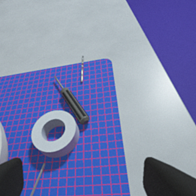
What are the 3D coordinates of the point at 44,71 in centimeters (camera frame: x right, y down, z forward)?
(-9.8, -4.7, 32.7)

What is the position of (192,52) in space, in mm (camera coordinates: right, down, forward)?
(631, -308, 1325)

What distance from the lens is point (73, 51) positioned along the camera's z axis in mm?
348

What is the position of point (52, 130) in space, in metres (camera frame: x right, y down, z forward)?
(-0.063, 0.046, 0.247)

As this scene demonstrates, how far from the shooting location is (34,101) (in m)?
0.286

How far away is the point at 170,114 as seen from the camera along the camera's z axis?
0.237 metres

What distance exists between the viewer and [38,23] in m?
0.438

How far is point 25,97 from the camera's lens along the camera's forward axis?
0.295 m

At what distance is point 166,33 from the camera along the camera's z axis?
1.489 meters

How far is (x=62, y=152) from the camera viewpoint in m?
0.215

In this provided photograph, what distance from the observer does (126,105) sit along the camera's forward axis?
0.255 metres

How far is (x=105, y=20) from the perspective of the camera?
0.394 meters
